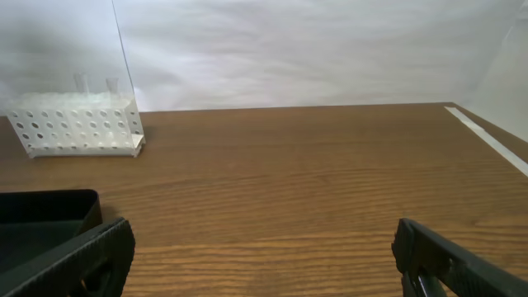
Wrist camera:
end effector to the black tray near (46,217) axial:
14cm
left/right shift for the black tray:
left by 27cm
